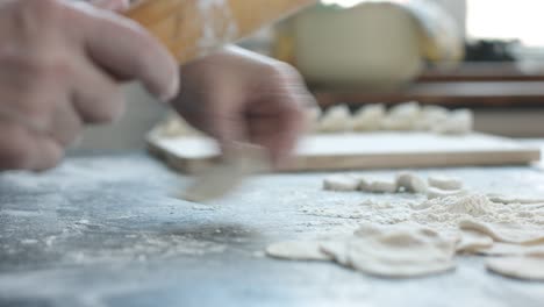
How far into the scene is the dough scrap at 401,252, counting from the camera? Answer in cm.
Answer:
roughly 82.1 cm
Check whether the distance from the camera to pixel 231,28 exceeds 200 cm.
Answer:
no
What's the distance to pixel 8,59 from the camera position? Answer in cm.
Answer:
roughly 77.1 cm
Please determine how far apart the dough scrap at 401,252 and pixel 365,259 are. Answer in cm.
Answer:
roughly 2.8 cm
